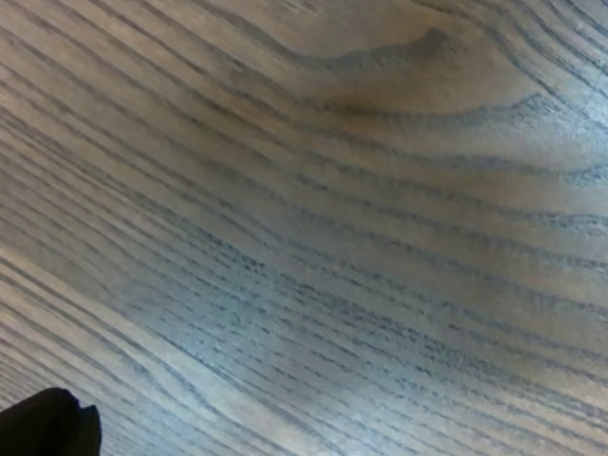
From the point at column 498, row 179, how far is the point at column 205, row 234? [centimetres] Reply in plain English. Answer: The estimated distance from the point at column 205, row 234 to the point at column 498, row 179 is 8.2 cm.
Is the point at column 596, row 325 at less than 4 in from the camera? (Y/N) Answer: N.
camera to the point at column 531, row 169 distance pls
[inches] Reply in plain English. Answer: From where the picture was taken, the point at column 531, row 169 is about 5.5 in away.
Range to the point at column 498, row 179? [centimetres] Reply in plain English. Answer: From where the picture was taken, the point at column 498, row 179 is about 14.3 cm away.
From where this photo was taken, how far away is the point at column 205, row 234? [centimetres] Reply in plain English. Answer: Measured from the camera, the point at column 205, row 234 is 16.6 cm away.
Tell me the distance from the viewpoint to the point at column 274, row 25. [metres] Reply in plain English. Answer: The distance from the camera to the point at column 274, row 25 is 0.144 m.
